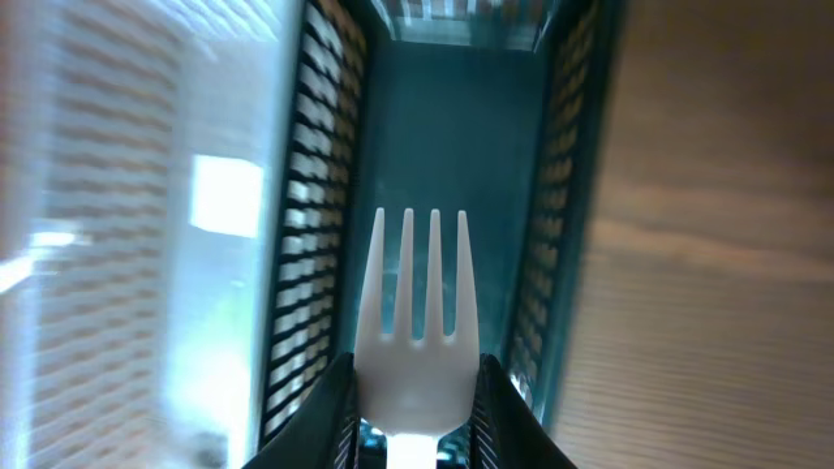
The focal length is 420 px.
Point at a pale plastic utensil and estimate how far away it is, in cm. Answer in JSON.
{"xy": [415, 373], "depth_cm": 8.8}
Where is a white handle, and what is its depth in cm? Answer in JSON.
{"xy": [412, 448], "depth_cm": 9.3}
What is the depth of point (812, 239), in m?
0.221
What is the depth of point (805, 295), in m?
0.224
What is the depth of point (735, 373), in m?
0.232
